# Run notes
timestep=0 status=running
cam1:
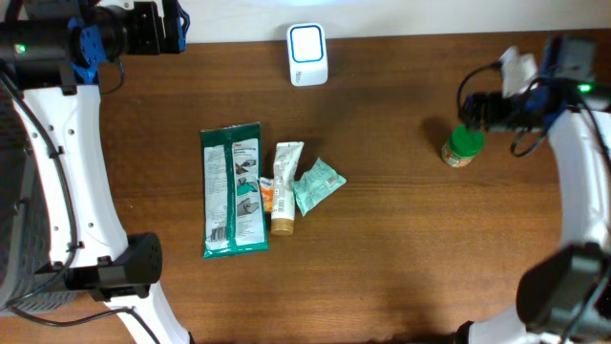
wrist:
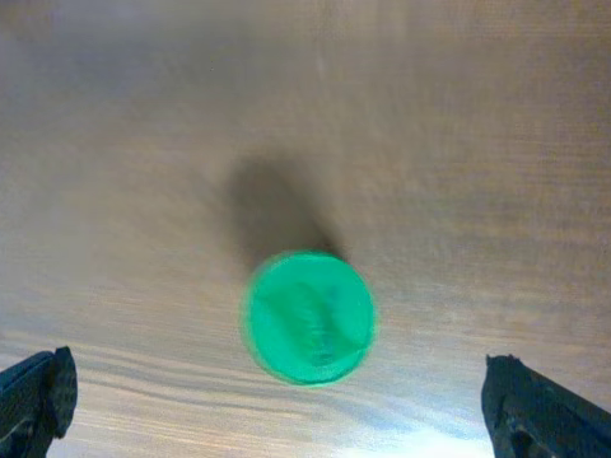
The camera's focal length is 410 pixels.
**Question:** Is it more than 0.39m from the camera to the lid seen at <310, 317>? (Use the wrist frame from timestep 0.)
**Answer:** No.

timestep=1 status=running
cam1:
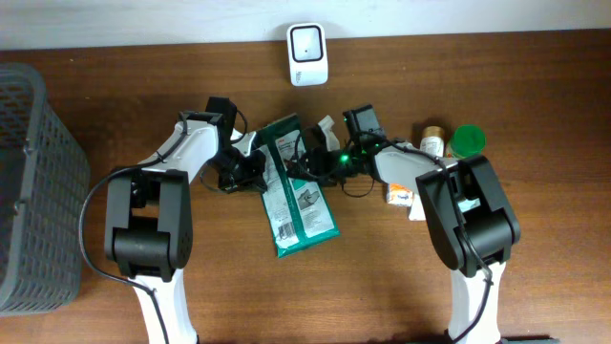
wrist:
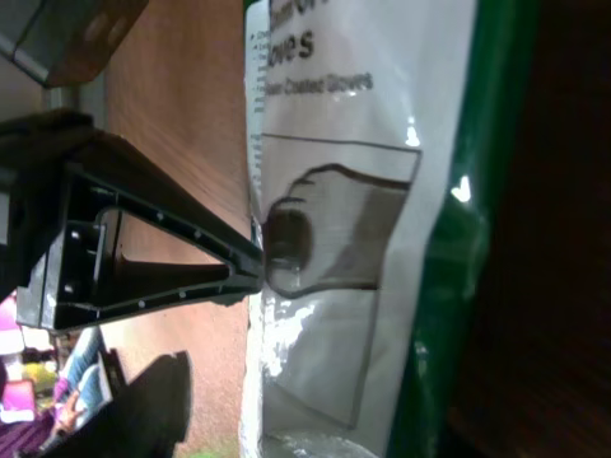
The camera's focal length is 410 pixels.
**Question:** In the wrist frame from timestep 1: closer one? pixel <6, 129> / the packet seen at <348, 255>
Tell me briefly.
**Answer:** The packet seen at <348, 255> is nearer.

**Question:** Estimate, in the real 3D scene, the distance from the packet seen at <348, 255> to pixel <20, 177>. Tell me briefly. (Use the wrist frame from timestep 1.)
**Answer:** 0.085m or so.

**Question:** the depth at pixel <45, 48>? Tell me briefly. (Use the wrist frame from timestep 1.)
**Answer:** I'd say 0.107m.

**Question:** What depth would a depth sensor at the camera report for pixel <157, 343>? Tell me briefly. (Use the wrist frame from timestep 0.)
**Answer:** Approximately 0.286m.

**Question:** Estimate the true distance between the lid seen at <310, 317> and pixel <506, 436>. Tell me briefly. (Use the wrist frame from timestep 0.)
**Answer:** They're about 0.122m apart.

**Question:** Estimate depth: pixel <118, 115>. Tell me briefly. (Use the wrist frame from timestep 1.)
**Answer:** Maybe 0.397m.

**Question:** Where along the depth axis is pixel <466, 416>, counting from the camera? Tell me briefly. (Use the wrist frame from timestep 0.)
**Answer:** Somewhere near 0.279m.

